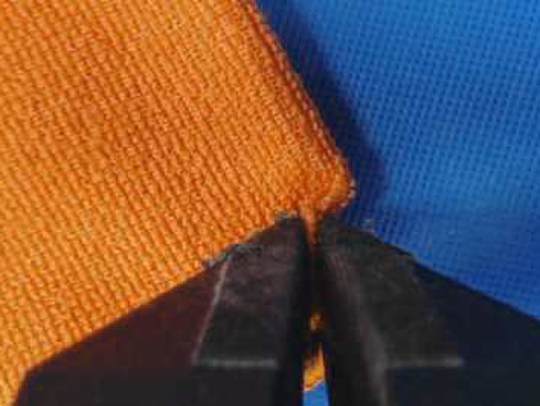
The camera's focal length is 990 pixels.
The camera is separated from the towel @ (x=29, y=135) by 0.168 meters.
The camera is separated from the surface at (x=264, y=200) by 0.166 meters.
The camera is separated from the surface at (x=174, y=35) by 0.168 meters.
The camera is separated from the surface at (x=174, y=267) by 0.166 meters.
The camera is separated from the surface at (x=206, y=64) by 0.168 meters.
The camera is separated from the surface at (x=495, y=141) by 0.157 meters.
